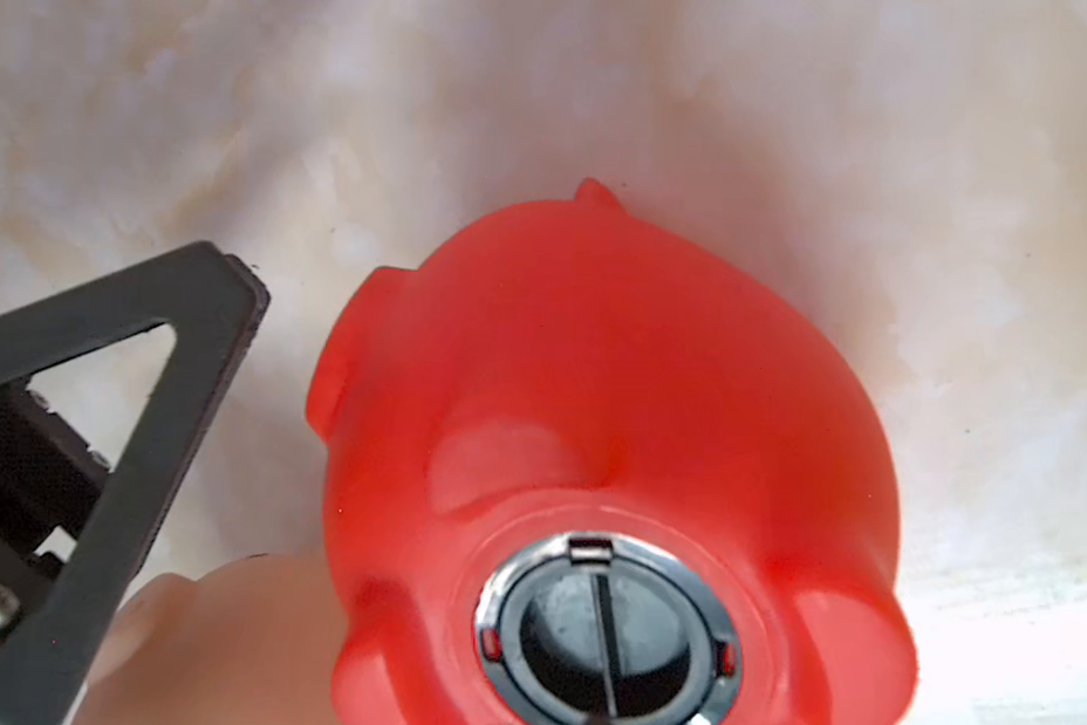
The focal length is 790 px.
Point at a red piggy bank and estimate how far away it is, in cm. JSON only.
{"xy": [615, 505], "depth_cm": 11.6}
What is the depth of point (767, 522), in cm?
11.5
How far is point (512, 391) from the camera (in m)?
0.119
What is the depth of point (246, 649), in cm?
21.1
